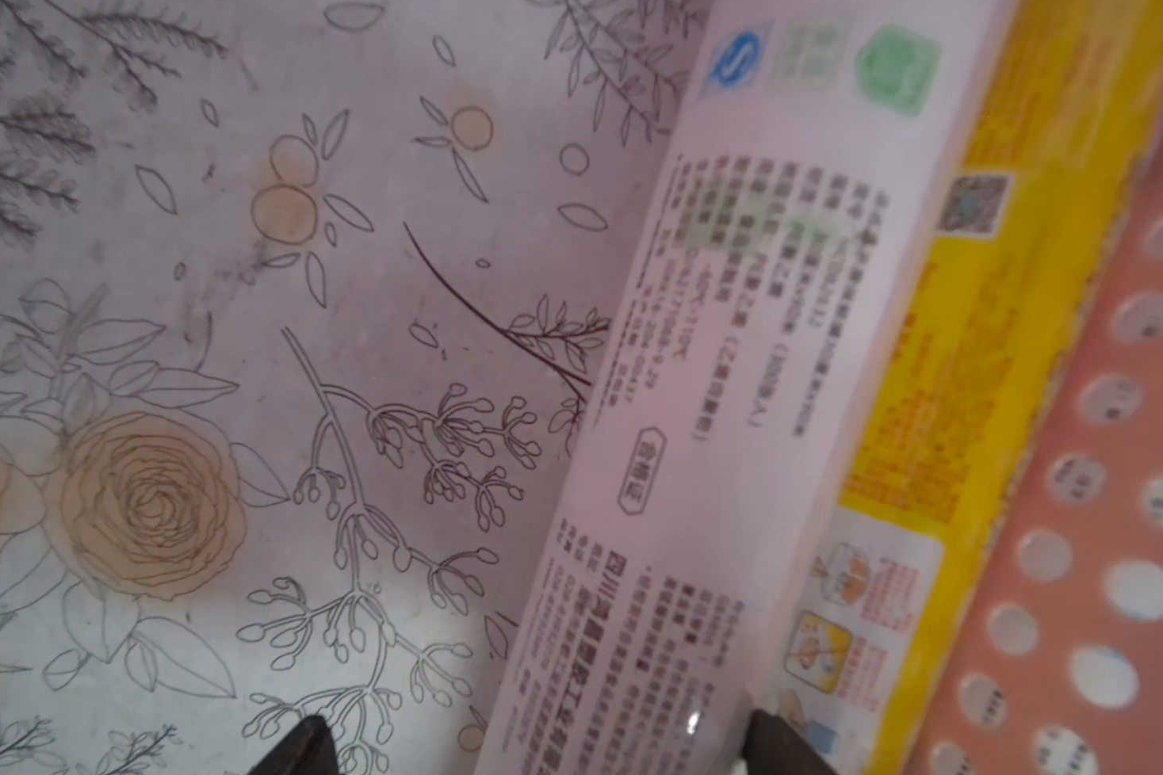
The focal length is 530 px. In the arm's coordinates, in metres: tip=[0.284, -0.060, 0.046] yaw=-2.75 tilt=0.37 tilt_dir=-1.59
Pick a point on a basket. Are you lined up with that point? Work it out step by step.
Basket: at (1144, 448)
Where the gripper would land: (549, 730)
Offset right in the image ≈ 0.092 m
Offset up in the image ≈ 0.048 m
Image right, in the arm's axes = (cos(yaw), sin(yaw)) = (cos(-2.75), sin(-2.75)) = (-0.924, -0.382)
Image up, in the arm's axes = (-sin(yaw), cos(yaw)) = (0.382, -0.924)
Move = offset right × image right + offset up × image up = 0.092 × (-0.924, -0.382) + 0.048 × (0.382, -0.924) = (-0.067, -0.079) m
Target = tip + move = (0.284, -0.060) + (-0.067, -0.079) = (0.217, -0.139) m
Length of the move = √((-0.067)² + (-0.079)²) = 0.104 m
Lined up (within 0.02 m)? 0.104 ≥ 0.02, so no
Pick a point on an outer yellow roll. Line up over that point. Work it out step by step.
Outer yellow roll: at (999, 311)
Where the gripper would land: (549, 730)
Offset right in the image ≈ 0.078 m
Offset up in the image ≈ 0.068 m
Image right, in the arm's axes = (cos(yaw), sin(yaw)) = (cos(-2.75), sin(-2.75)) = (-0.924, -0.382)
Image up, in the arm's axes = (-sin(yaw), cos(yaw)) = (0.382, -0.924)
Move = offset right × image right + offset up × image up = 0.078 × (-0.924, -0.382) + 0.068 × (0.382, -0.924) = (-0.046, -0.093) m
Target = tip + move = (0.284, -0.060) + (-0.046, -0.093) = (0.238, -0.153) m
Length of the move = √((-0.046)² + (-0.093)²) = 0.104 m
Lined up before moving (within 0.02 m)? 0.104 ≥ 0.02, so no
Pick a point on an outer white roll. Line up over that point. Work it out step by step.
Outer white roll: at (670, 433)
Where the gripper would land: (549, 730)
Offset right in the image ≈ 0.018 m
Offset up in the image ≈ 0.051 m
Image right, in the arm's axes = (cos(yaw), sin(yaw)) = (cos(-2.75), sin(-2.75)) = (-0.924, -0.382)
Image up, in the arm's axes = (-sin(yaw), cos(yaw)) = (0.382, -0.924)
Move = offset right × image right + offset up × image up = 0.018 × (-0.924, -0.382) + 0.051 × (0.382, -0.924) = (0.003, -0.054) m
Target = tip + move = (0.284, -0.060) + (0.003, -0.054) = (0.287, -0.114) m
Length of the move = √(0.003² + (-0.054)²) = 0.054 m
Lined up before moving (within 0.02 m)? 0.054 ≥ 0.02, so no
